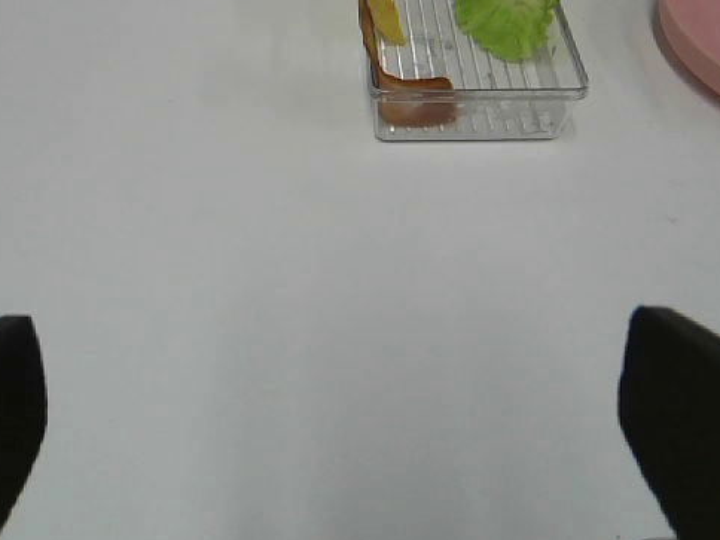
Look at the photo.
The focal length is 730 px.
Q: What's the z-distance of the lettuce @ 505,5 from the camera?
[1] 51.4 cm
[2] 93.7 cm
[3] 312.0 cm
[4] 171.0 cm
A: [1]
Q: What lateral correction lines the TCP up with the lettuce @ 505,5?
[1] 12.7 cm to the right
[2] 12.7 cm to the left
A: [1]
